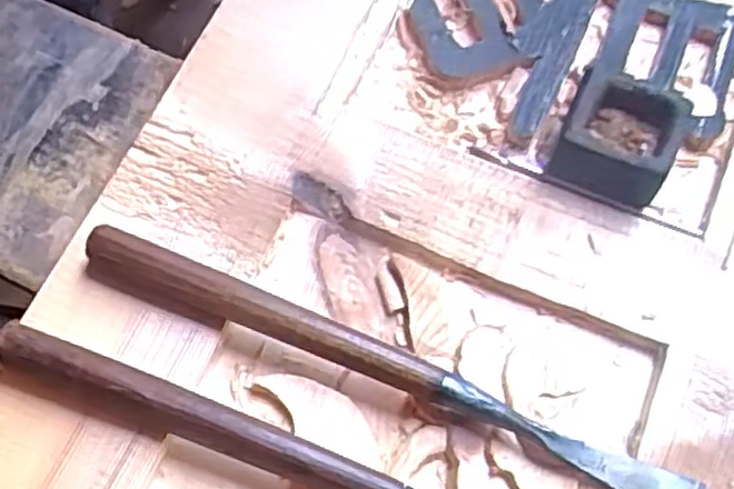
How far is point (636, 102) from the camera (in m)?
0.326
